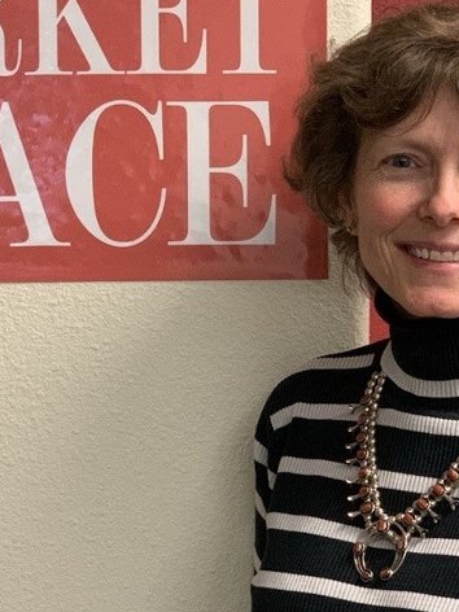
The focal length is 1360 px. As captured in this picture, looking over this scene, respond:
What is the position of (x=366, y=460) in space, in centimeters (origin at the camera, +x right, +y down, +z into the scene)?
(13, 15, 129)

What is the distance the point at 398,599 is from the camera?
1.18 m

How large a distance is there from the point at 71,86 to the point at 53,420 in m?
0.35

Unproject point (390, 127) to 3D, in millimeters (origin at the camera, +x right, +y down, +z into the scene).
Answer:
(147, -163, 1256)

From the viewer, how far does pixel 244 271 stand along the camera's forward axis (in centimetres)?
144

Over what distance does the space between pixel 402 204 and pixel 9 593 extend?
1.94 ft

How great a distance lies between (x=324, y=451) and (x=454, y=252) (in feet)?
0.81

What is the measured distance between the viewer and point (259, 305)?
4.74 feet

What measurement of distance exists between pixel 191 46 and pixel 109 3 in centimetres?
10

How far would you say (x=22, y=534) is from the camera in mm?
1437

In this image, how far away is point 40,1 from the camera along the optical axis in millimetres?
1404

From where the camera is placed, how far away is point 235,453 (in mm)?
1455

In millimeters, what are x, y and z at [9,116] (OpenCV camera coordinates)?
(-229, -198, 1409)

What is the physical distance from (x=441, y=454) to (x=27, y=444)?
446 millimetres

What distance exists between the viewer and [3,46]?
141cm

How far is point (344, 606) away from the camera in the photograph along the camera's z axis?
1.21m

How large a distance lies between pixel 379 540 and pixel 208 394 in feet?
0.96

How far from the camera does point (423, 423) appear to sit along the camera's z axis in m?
1.27
